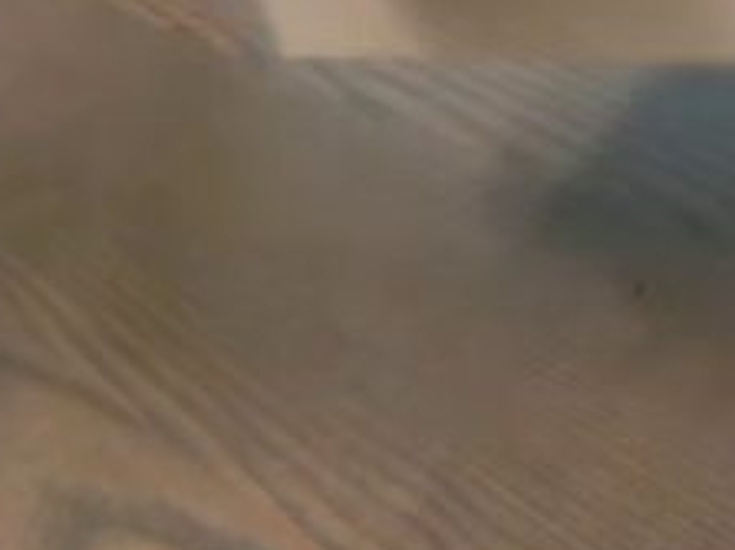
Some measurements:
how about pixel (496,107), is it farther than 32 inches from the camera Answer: no
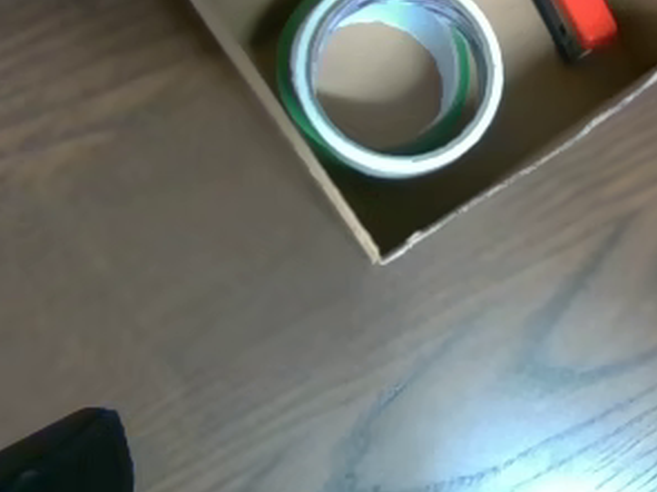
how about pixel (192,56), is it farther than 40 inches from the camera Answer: no
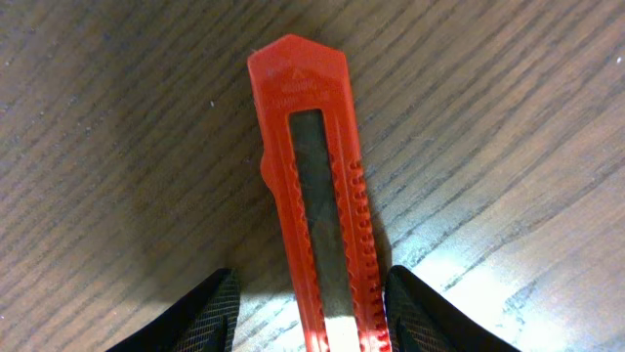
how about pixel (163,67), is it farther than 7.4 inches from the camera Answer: no
